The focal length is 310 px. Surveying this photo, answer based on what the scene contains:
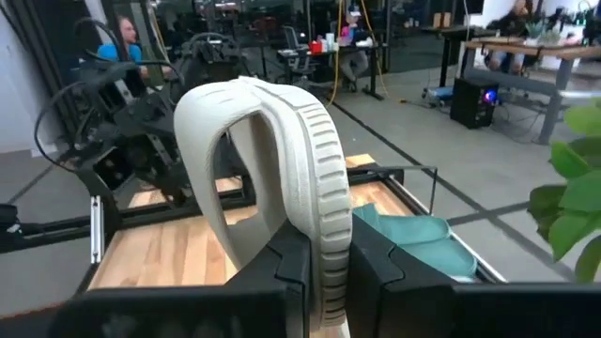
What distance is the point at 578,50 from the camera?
2589mm

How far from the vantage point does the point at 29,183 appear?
297.9 centimetres

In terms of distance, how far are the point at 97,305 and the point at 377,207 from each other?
0.78m

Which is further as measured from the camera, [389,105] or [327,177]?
[389,105]

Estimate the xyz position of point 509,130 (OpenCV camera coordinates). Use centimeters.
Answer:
(230.2, -38.0, 332.0)

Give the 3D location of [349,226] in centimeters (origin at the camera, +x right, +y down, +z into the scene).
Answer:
(1.4, 1.7, 8.4)

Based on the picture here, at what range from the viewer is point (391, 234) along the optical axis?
1.840 ft

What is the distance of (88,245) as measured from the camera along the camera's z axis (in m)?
0.73

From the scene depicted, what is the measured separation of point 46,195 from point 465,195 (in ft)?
11.78

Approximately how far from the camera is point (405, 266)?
6.4 cm

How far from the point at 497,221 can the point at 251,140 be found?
2352mm

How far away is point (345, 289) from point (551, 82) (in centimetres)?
368.5

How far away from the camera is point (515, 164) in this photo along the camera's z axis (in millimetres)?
2644

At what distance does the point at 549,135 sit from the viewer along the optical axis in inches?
116.74

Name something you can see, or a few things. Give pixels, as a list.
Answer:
- person [123, 42]

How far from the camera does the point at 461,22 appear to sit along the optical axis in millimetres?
3833

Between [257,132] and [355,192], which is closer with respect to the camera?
[257,132]

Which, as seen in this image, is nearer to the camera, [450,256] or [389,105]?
[450,256]
